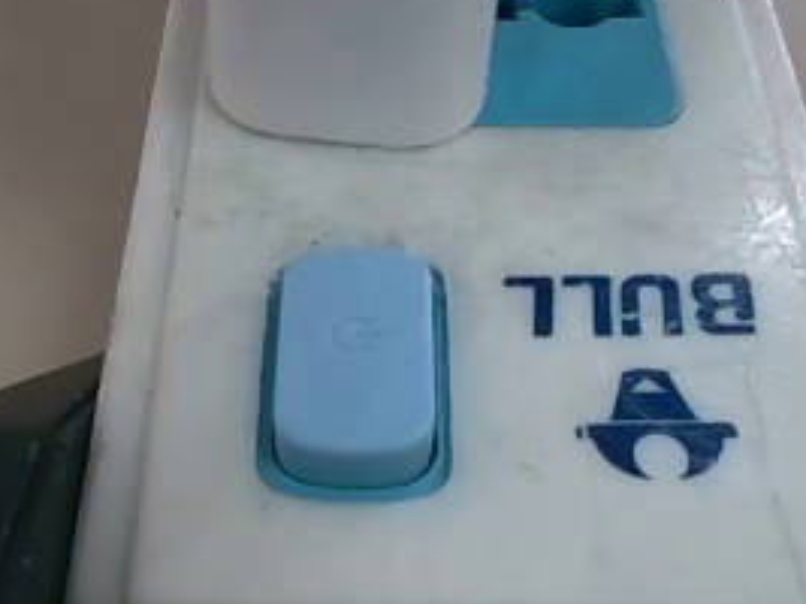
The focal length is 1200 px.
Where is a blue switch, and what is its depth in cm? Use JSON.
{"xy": [351, 382], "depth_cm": 8.4}
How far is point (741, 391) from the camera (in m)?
0.09
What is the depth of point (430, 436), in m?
0.08
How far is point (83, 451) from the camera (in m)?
0.09
